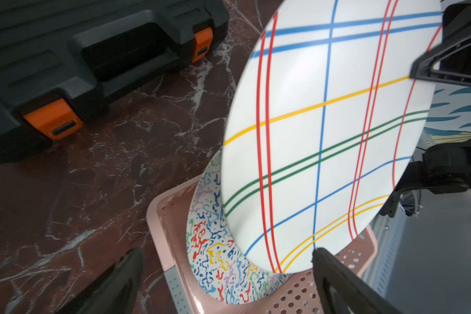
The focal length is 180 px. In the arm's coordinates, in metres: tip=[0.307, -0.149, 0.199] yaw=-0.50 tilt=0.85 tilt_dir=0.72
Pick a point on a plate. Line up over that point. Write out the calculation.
Plate: pixel (233, 280)
Where the gripper would land: (188, 235)
Offset right in the picture ≈ 0.074 m
Offset up in the picture ≈ -0.060 m
Picture right, in the arm's axes = (cos(yaw), sin(yaw)) = (cos(-0.50), sin(-0.50)) = (0.878, -0.479)
Picture up, in the arm's axes = (-sin(yaw), cos(yaw)) = (0.479, 0.878)
Move = offset right × picture right + offset up × picture up = 0.074 × (0.878, -0.479) + (-0.060) × (0.479, 0.878) = (0.036, -0.088) m
Goal = tip + move = (0.307, -0.149) + (0.036, -0.088) = (0.343, -0.237) m
Distance to move = √(0.036² + (-0.088)²) = 0.095 m
Already lined up (within 0.02 m)? 0.095 ≥ 0.02, so no
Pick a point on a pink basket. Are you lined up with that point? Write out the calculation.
Pink basket: pixel (294, 298)
Where the gripper would land: (188, 235)
Offset right in the picture ≈ 0.157 m
Offset up in the picture ≈ -0.084 m
Picture right, in the arm's axes = (cos(yaw), sin(yaw)) = (cos(-0.50), sin(-0.50)) = (0.878, -0.479)
Picture up, in the arm's axes = (-sin(yaw), cos(yaw)) = (0.479, 0.878)
Move = offset right × picture right + offset up × picture up = 0.157 × (0.878, -0.479) + (-0.084) × (0.479, 0.878) = (0.098, -0.149) m
Goal = tip + move = (0.307, -0.149) + (0.098, -0.149) = (0.405, -0.298) m
Distance to move = √(0.098² + (-0.149)²) = 0.178 m
Lined up (within 0.02 m)? 0.178 ≥ 0.02, so no
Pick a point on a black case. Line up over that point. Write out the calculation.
Black case: pixel (76, 49)
Where the gripper would land: (188, 235)
Offset right in the picture ≈ -0.139 m
Offset up in the picture ≈ 0.185 m
Picture right, in the arm's axes = (cos(yaw), sin(yaw)) = (cos(-0.50), sin(-0.50)) = (0.878, -0.479)
Picture up, in the arm's axes = (-sin(yaw), cos(yaw)) = (0.479, 0.878)
Move = offset right × picture right + offset up × picture up = -0.139 × (0.878, -0.479) + 0.185 × (0.479, 0.878) = (-0.033, 0.229) m
Goal = tip + move = (0.307, -0.149) + (-0.033, 0.229) = (0.274, 0.080) m
Distance to move = √((-0.033)² + 0.229²) = 0.231 m
Already lined up (within 0.02 m)? 0.231 ≥ 0.02, so no
